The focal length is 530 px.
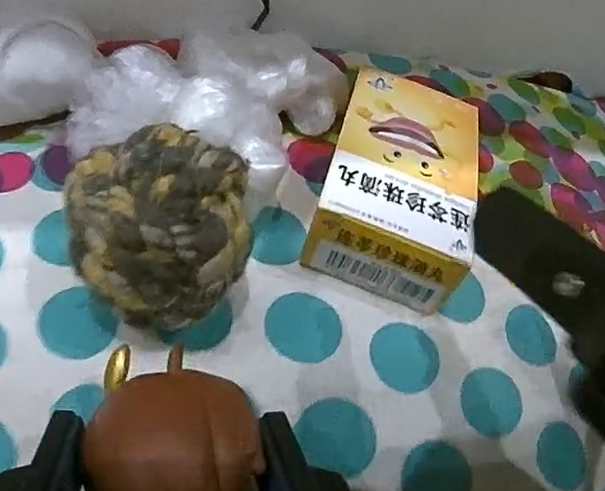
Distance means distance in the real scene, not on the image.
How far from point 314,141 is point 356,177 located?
0.055m

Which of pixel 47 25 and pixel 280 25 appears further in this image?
pixel 280 25

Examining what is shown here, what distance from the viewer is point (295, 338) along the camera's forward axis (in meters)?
0.159

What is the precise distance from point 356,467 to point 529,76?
0.268 metres

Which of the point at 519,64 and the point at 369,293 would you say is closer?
the point at 369,293

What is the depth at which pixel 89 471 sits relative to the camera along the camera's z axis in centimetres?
9.0

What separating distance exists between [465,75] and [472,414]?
194mm

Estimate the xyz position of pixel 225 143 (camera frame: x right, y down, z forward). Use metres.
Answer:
(-0.023, -0.032, 0.161)

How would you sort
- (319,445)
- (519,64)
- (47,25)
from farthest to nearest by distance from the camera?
(519,64), (47,25), (319,445)

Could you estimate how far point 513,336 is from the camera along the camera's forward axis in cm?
17.9

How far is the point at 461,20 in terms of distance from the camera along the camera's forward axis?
26.7cm

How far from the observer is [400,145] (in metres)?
0.178

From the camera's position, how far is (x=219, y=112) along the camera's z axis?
16.0 cm

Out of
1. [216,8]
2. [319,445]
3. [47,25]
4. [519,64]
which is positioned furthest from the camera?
[519,64]

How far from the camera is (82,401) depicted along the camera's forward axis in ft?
0.429

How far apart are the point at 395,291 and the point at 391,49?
160mm

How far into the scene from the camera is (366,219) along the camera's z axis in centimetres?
15.4

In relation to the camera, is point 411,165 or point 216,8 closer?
point 411,165

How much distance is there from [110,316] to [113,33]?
0.157 metres

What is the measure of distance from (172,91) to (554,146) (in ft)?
0.674

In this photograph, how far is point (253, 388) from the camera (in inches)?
5.74

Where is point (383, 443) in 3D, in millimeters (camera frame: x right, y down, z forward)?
(25, 56, 145)

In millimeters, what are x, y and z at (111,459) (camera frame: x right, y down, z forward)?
(-33, 39, 86)
